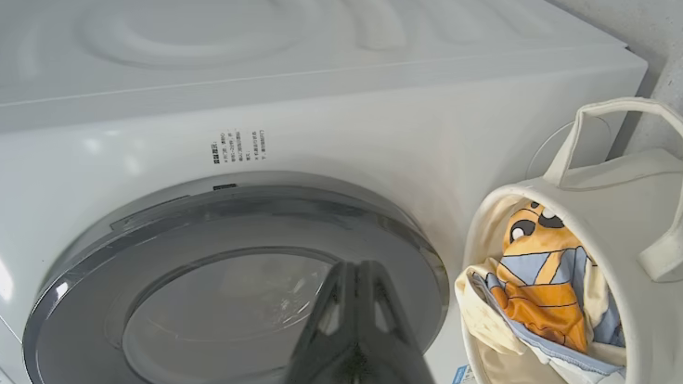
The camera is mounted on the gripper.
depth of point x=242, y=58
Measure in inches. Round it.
19 in.

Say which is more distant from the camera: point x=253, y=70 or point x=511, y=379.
Point x=511, y=379.

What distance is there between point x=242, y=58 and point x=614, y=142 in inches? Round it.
18 in.

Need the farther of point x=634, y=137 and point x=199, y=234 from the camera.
Point x=634, y=137.

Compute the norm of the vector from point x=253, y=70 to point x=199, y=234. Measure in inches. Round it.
7 in.

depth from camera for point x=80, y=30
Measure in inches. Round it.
21 in.

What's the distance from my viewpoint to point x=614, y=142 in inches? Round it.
23 in.

